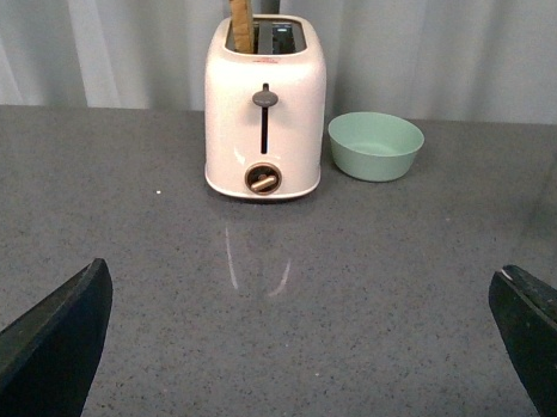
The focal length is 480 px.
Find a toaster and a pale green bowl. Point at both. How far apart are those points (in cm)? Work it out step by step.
Toaster: at (267, 94), depth ≈ 45.4 cm
Pale green bowl: at (375, 145), depth ≈ 66.7 cm
Gap across the image ≈ 16.1 cm
Depth gap = 66.7 − 45.4 = 21.3 cm
Straight-line distance = √(gap across the image² + depth gap²) = √(16.1² + 21.3²) = 26.7 cm
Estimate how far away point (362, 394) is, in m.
0.345
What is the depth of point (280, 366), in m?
0.364
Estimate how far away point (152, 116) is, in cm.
76.1
